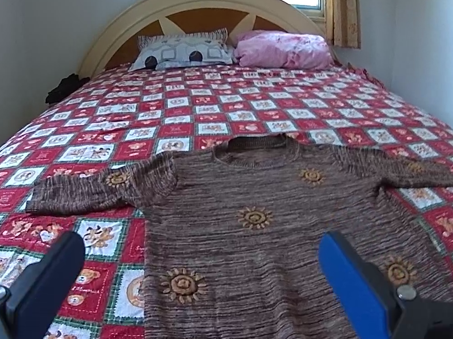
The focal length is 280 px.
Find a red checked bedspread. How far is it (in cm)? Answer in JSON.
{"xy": [25, 207], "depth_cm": 42.2}
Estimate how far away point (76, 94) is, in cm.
125.6
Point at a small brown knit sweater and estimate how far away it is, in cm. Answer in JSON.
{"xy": [254, 253], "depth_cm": 34.1}
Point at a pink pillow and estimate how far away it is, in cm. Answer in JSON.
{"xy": [282, 50], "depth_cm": 145.0}
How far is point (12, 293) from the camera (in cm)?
6.3
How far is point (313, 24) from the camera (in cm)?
169.4
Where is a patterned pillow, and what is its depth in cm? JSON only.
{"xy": [183, 52], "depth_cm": 156.1}
